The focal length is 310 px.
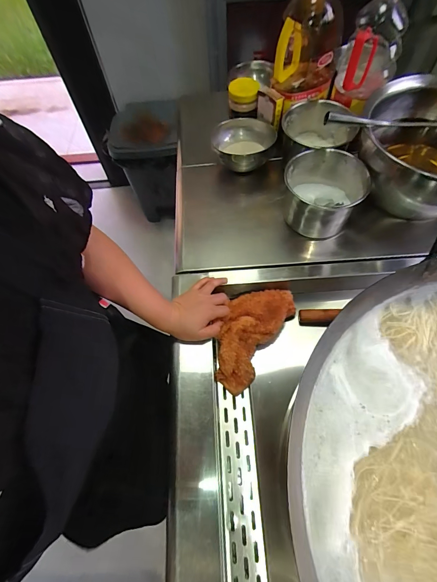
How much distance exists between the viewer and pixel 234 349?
21.57 inches

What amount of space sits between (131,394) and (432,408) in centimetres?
46.2

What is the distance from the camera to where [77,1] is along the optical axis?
102.4 centimetres

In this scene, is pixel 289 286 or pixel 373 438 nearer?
pixel 373 438

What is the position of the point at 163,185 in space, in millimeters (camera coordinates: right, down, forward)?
(-240, -466, 1362)

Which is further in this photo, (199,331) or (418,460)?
(199,331)

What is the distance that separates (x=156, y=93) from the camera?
3.946 feet

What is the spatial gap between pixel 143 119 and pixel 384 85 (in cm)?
95.1

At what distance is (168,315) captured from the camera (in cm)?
49.5

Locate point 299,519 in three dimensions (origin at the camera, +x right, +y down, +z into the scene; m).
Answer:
(0.079, 0.221, 0.299)

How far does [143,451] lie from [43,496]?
413mm

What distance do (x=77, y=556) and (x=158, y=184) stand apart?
4.443 feet

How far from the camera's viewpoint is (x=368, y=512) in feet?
0.99

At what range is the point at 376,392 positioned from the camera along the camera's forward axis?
348mm

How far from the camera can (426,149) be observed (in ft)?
2.03

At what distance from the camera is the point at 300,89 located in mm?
645

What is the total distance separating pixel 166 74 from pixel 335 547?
1.36m

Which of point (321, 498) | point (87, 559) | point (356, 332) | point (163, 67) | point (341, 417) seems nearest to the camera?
point (321, 498)

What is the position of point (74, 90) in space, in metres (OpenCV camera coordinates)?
(-0.610, -0.853, 1.314)

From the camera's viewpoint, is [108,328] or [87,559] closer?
[108,328]

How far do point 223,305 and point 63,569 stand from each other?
3.197 feet

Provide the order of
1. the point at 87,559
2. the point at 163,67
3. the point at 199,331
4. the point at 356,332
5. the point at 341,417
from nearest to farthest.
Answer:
the point at 341,417, the point at 356,332, the point at 199,331, the point at 87,559, the point at 163,67

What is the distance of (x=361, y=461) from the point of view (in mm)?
321
